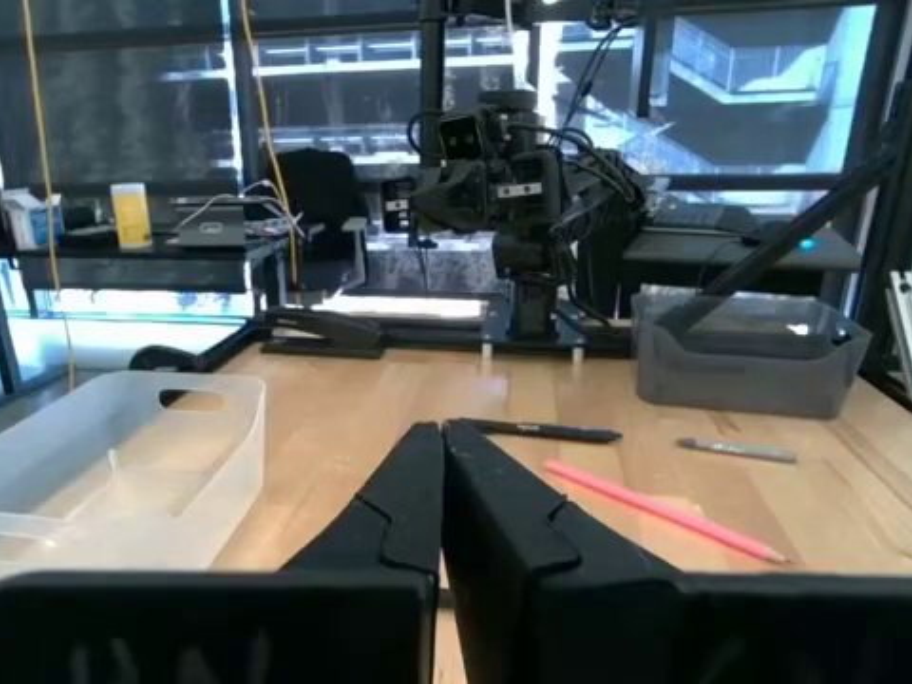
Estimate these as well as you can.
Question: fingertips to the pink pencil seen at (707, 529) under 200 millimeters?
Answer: No

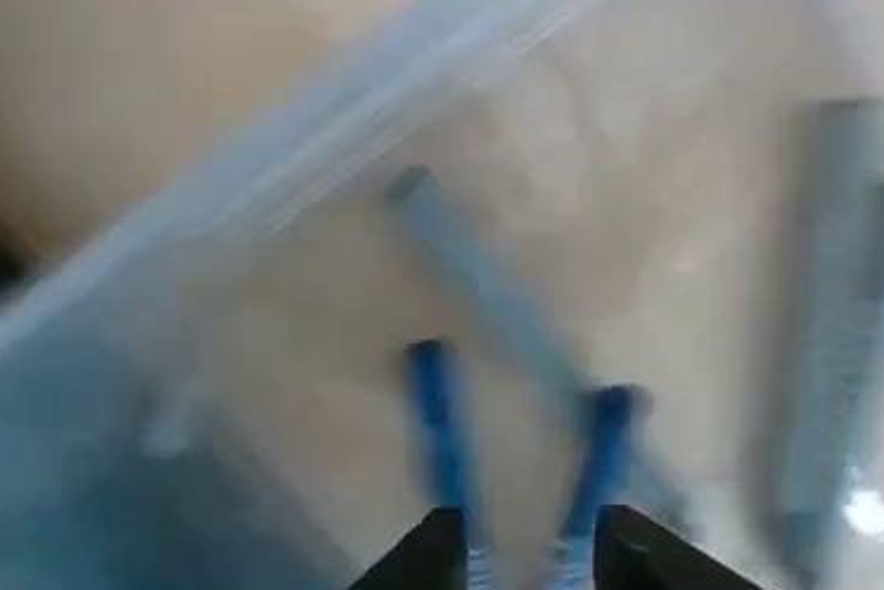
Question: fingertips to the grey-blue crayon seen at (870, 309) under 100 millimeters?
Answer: Yes

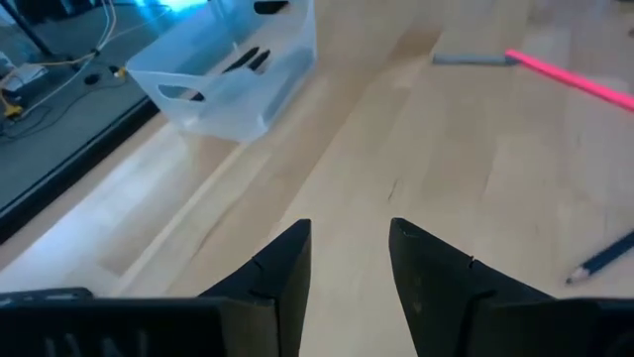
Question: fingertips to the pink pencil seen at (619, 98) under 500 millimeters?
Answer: Yes

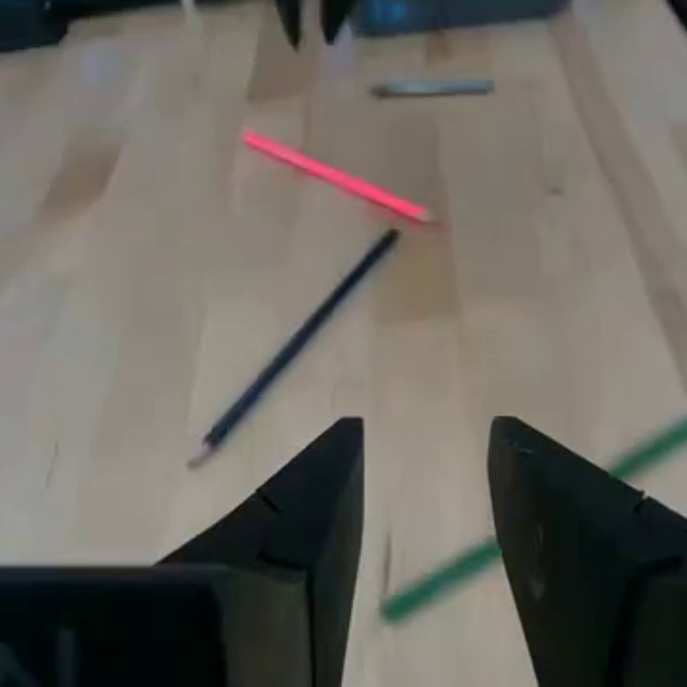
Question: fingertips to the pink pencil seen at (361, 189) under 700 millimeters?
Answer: Yes

